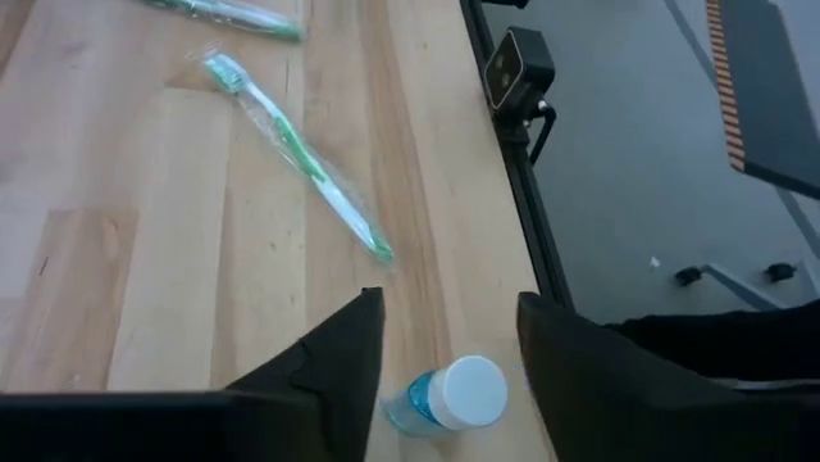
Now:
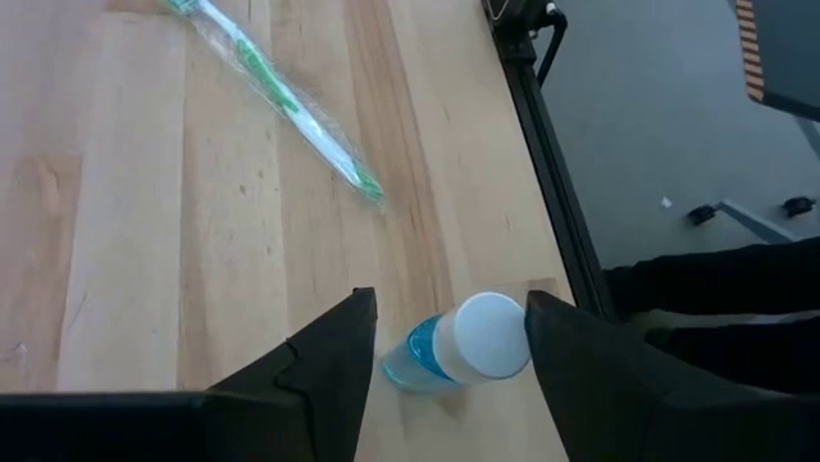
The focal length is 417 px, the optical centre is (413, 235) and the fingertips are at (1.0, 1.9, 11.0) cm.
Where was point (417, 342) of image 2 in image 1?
[415, 391]
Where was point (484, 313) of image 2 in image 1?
[469, 373]
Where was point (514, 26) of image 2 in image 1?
[511, 116]
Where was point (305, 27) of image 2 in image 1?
[332, 106]
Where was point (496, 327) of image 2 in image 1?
[478, 384]
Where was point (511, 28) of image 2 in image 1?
[509, 119]
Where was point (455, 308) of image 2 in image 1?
[447, 366]
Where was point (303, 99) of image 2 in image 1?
[328, 170]
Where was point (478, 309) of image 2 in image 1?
[464, 369]
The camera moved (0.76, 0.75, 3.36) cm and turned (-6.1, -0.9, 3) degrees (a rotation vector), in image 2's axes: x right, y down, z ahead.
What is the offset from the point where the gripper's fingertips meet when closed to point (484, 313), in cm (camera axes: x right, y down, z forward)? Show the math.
Match in image 1: (469, 373)
Lens distortion: small
Corrected for the turn = (469, 373) rotated by (6.1, 0.9, -3) degrees = (480, 322)
Parallax in y = 322 − 313 = 9 px, too small to triangulate
Depth by eye ≈ 10.9 cm
Right of the camera = (x − centre x) × depth ÷ focal length = (484 − 413) × 10.9 ÷ 417 = 1.9 cm
Down from the camera = (y − centre y) × depth ÷ focal length = (313 − 235) × 10.9 ÷ 417 = 2.0 cm
Offset = (right, down, depth) − fingertips = (1.9, 2.0, 10.9) − (1.0, 1.9, 11.0) = (0.9, 0.1, -0.1) cm
Between the fingers? yes
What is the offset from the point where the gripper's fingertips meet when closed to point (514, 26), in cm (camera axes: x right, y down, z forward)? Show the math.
Match in image 1: (511, 116)
Lens distortion: small
Corrected for the turn = (511, 116) rotated by (6.1, 0.9, -3) degrees = (514, 60)
Parallax in y = 60 − 26 = 34 px
Pixels from centre = 60 − 235 = -175 px
Depth = (focal length × move down − pixels from centre × move ahead) ÷ parallax = (417 × 0.75 − (-175) × 3.36) ÷ 34 = (312.75 − (-588)) ÷ 34 = 900.75 ÷ 34 = 26.5 cm
Right of the camera = (x − centre x) × depth ÷ focal length = (514 − 413) × 26.5 ÷ 417 = 6.4 cm
Down from the camera = (y − centre y) × depth ÷ focal length = (26 − 235) × 26.5 ÷ 417 = -13.3 cm
Offset = (right, down, depth) − fingertips = (6.4, -13.3, 26.5) − (1.0, 1.9, 11.0) = (5.4, -15.2, 15.5) cm
Between the fingers? no
